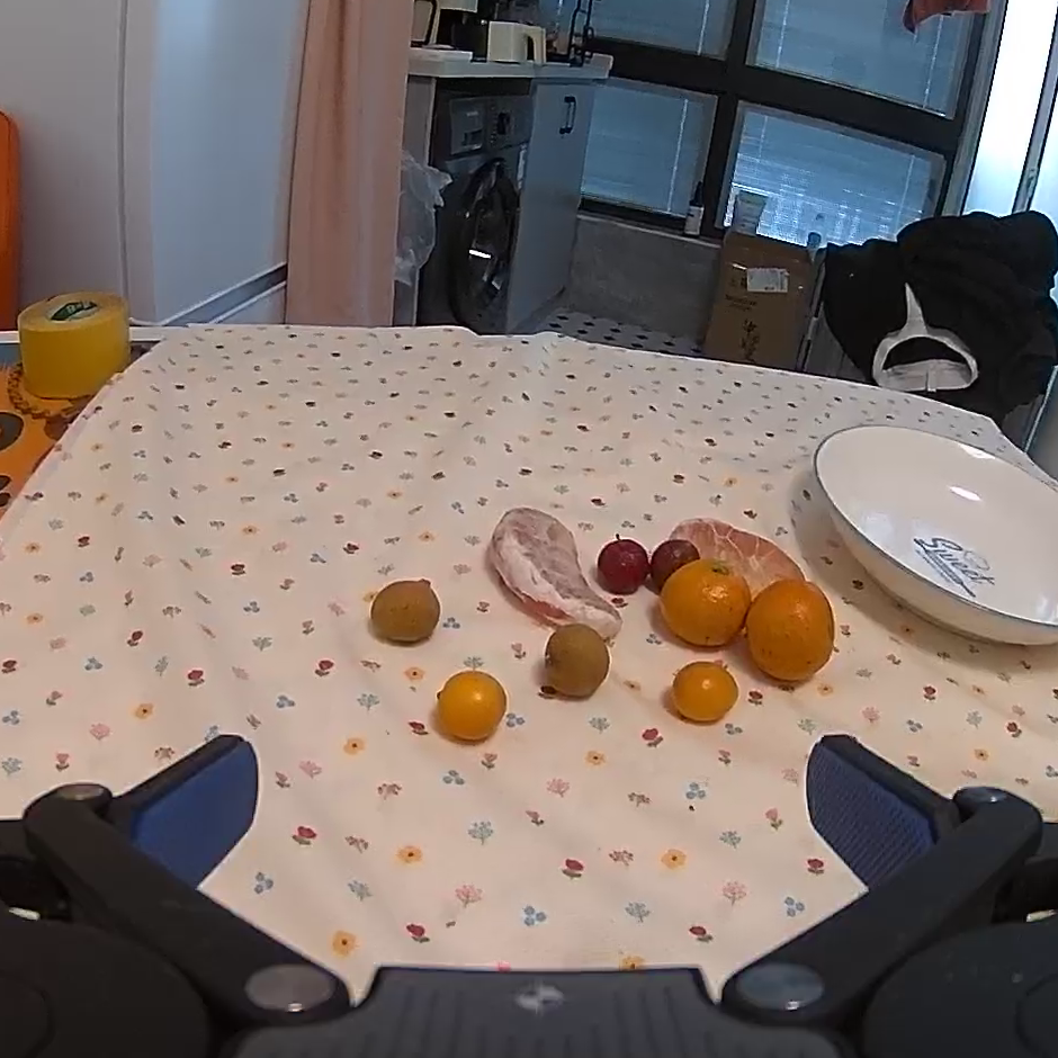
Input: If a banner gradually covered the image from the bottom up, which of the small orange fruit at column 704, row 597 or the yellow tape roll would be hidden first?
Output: the small orange fruit
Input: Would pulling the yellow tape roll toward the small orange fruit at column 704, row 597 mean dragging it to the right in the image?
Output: yes
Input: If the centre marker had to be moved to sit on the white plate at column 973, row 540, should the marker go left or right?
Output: right
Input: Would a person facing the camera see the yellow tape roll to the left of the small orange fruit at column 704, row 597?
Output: no
